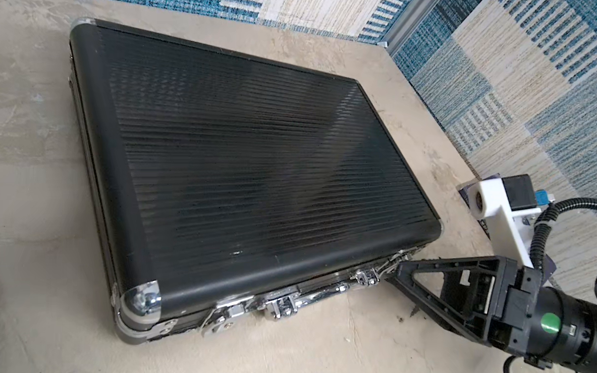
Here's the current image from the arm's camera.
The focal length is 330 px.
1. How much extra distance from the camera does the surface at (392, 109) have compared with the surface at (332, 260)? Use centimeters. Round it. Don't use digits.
Thirty-four centimetres
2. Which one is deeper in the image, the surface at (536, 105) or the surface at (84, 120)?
The surface at (536, 105)
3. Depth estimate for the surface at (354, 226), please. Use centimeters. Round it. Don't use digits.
Twenty-seven centimetres
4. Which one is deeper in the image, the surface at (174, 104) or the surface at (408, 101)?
The surface at (408, 101)
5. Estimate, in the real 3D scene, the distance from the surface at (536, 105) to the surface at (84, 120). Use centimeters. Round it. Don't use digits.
Sixty-eight centimetres
